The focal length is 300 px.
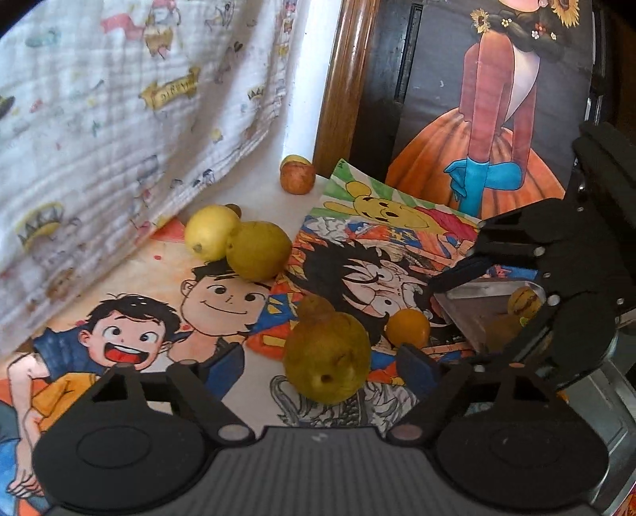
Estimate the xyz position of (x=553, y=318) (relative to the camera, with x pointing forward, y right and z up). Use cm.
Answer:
(12.4, 12.8, -2.4)

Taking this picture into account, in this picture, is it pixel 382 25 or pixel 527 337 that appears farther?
pixel 382 25

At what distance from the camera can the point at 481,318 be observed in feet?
0.887

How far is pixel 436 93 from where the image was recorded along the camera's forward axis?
63.6 cm

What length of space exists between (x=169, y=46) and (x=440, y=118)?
2.396 ft

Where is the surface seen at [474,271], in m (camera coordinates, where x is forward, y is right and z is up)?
(0.207, 0.120, 0.003)

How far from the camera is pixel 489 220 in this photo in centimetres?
20.3

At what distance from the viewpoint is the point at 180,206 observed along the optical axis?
10.34 inches

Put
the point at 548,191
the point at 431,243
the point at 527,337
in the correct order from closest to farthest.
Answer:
1. the point at 527,337
2. the point at 431,243
3. the point at 548,191

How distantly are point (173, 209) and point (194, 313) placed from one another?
110 mm

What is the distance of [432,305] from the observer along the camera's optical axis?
11.17 inches

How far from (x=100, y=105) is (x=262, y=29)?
0.268 metres

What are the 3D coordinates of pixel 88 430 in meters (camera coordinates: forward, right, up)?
(0.046, -0.055, -0.037)

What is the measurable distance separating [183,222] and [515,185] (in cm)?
86.8

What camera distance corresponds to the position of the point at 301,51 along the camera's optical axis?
46.8cm

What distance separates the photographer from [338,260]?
31.7 cm

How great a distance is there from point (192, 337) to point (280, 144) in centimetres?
46.5

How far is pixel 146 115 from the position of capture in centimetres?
15.9

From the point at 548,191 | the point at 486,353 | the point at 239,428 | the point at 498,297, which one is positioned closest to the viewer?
the point at 239,428

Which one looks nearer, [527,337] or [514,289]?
[527,337]

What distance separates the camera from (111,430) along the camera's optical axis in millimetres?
49

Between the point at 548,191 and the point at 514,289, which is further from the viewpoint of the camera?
the point at 548,191

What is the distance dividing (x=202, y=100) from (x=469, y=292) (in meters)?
0.343
